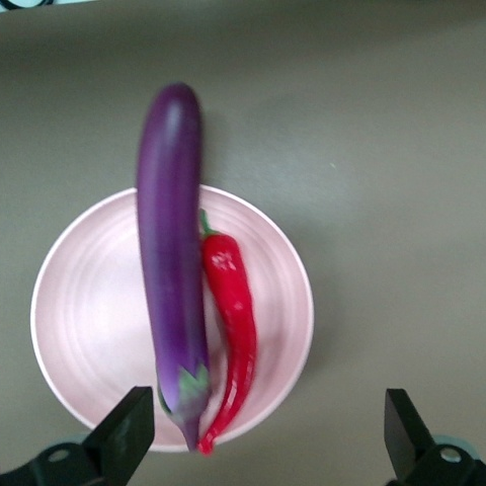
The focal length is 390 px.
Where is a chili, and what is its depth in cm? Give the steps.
Pixel: (233, 324)
Edges: (227, 429), (230, 236)
Span in the image = sqrt((230 - 227)^2 + (429 - 236)^2) = 193 px
Actual span: about 14.5 cm
Distance from the camera = focal length * actual span / span in the image = 390 * 14.5 / 193 = 29.3 cm
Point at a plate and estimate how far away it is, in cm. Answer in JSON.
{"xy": [81, 315], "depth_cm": 28.6}
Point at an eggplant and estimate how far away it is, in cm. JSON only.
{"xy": [172, 263], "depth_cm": 25.9}
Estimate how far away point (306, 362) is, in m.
0.326
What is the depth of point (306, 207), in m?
0.317
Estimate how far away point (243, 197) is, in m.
0.309
